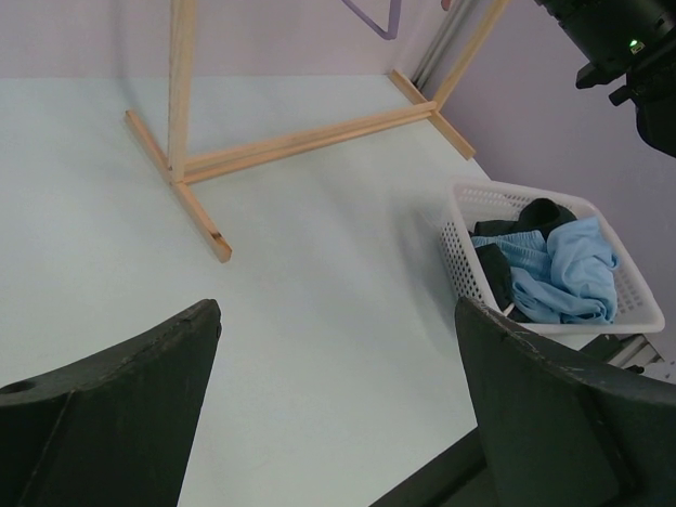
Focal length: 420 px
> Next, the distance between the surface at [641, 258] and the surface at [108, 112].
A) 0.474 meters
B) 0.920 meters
B
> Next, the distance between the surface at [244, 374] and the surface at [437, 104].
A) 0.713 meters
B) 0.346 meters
A
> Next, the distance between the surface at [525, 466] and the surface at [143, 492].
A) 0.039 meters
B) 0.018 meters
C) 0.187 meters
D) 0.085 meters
D
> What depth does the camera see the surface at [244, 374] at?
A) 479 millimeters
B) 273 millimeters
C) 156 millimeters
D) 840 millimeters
A
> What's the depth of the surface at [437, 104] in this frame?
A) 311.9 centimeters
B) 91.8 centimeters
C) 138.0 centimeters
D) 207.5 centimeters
B
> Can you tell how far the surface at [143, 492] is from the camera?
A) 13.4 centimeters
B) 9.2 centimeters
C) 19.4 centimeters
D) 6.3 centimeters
B
